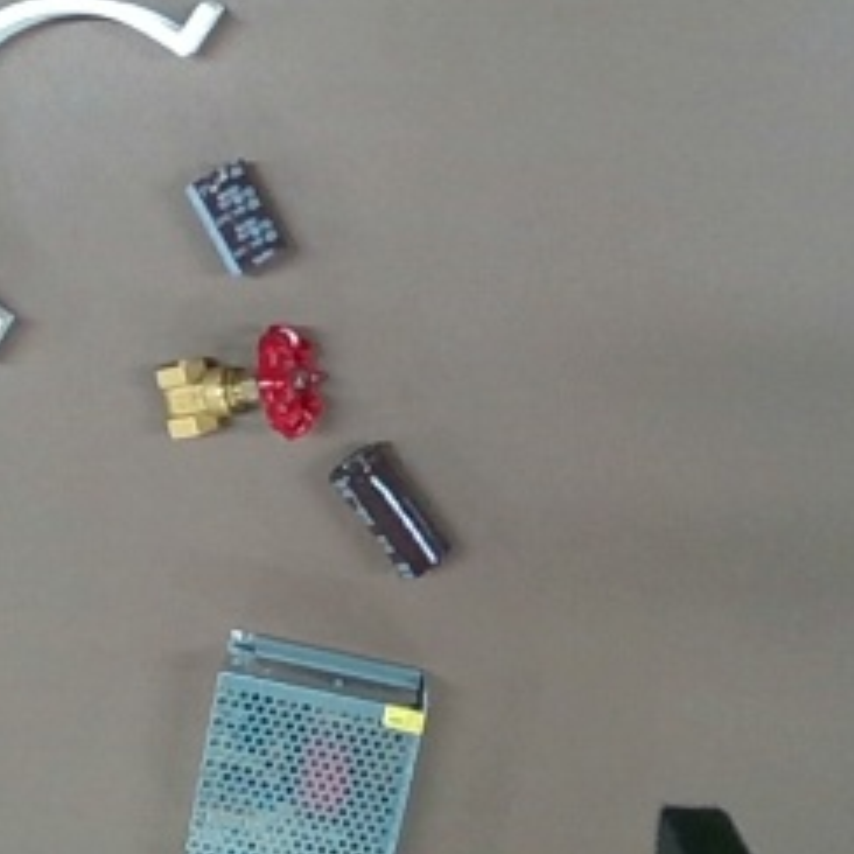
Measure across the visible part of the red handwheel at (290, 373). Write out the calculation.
Real size ≈ 5.0 cm
Edges: (290, 327), (290, 439)
Size in the image = 439 - 327 = 112 px
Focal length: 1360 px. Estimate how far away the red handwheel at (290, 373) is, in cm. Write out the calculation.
Distance = focal length · real size / size in the image = 1360 · 5.0 / 112 = 60.7 cm
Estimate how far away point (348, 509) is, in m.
0.658
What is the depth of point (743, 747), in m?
0.666
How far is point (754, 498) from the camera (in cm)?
64.7
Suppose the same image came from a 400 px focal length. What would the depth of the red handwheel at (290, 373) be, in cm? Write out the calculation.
Distance = focal length · real size / size in the image = 400 · 5.0 / 112 = 17.9 cm
